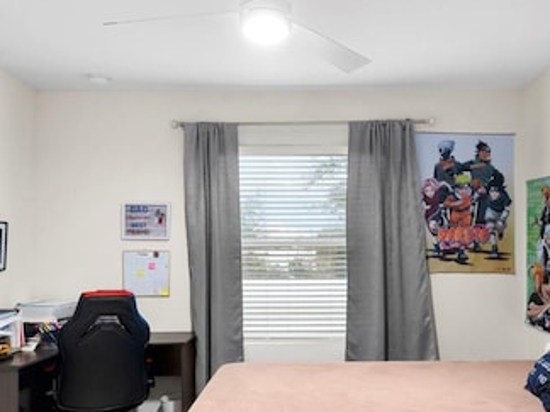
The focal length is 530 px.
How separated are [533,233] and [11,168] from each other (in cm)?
353

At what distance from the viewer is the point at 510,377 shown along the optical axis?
2.30m

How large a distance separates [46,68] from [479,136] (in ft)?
9.72

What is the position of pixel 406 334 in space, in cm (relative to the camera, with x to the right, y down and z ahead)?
(94, 92, 367)

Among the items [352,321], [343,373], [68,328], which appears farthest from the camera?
[352,321]

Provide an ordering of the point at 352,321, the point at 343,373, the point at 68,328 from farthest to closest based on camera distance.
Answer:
the point at 352,321 > the point at 68,328 > the point at 343,373

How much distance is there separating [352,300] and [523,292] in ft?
4.00

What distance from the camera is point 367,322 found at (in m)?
3.69

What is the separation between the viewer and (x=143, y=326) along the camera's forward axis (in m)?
3.19

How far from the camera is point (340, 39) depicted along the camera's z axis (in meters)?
2.96

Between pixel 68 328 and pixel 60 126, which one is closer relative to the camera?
pixel 68 328

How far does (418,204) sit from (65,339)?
2.45m

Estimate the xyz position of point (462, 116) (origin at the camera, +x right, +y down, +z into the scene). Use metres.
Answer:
(1.37, -0.65, 3.85)

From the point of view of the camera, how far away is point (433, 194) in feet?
12.5

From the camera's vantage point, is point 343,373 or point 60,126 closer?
point 343,373

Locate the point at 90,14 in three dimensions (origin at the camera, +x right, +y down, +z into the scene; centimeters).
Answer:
(-89, -93, 275)

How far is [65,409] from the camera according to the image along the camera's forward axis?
10.1 feet

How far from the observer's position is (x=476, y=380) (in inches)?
88.6

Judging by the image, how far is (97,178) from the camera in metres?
3.99

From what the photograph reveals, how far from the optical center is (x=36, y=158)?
13.2ft

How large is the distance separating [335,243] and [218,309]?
97 cm

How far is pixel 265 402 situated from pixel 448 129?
263 cm

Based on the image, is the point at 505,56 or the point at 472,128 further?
the point at 472,128
